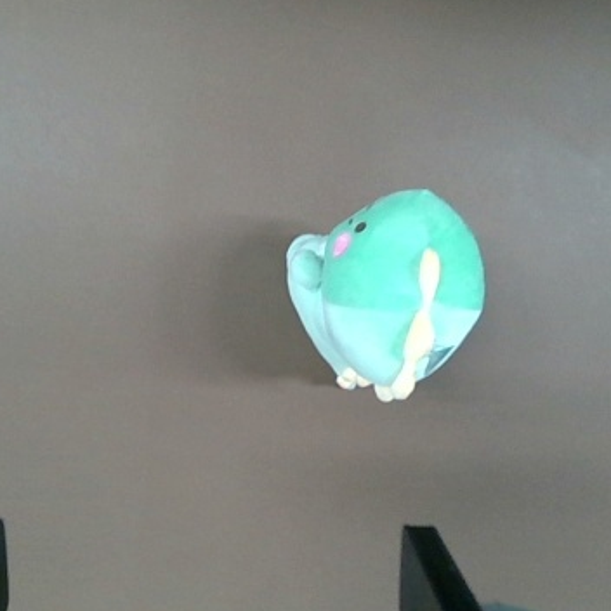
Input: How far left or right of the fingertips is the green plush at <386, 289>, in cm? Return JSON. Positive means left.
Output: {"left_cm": -9.2}
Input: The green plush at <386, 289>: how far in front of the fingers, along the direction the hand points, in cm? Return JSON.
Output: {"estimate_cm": 24.6}
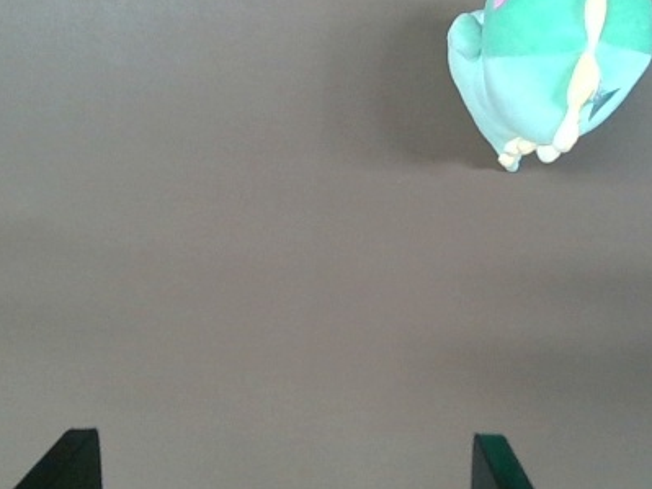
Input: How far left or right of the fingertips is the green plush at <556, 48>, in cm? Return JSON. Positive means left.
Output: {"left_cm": -14.3}
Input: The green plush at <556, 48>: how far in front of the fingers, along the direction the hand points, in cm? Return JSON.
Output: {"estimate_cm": 22.1}
